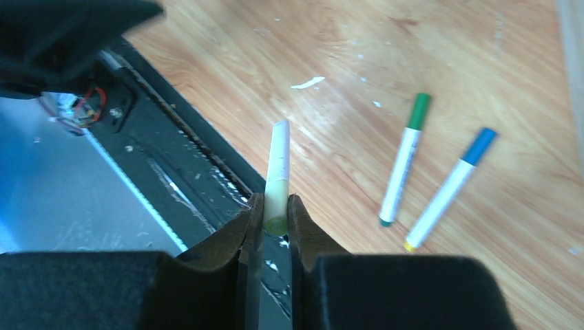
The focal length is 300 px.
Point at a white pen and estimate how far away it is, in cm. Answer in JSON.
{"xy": [277, 158], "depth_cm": 17.6}
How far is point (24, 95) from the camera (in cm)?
33.1
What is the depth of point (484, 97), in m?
0.235
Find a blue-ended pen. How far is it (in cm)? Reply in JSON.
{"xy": [451, 187], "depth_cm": 24.5}
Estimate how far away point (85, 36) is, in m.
0.169
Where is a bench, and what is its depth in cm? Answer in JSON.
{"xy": [386, 55], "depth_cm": 26.1}
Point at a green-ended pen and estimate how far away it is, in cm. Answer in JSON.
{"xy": [405, 159], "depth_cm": 25.8}
